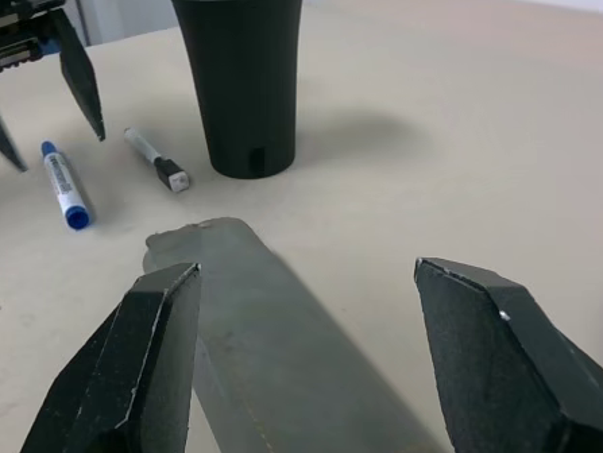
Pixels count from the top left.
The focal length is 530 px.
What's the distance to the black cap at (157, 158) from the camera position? 34.1 cm
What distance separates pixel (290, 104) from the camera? 31.9 cm
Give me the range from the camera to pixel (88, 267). 26.4 cm
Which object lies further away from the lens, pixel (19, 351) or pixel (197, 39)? pixel (197, 39)
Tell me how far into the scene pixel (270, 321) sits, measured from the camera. 19.2 cm
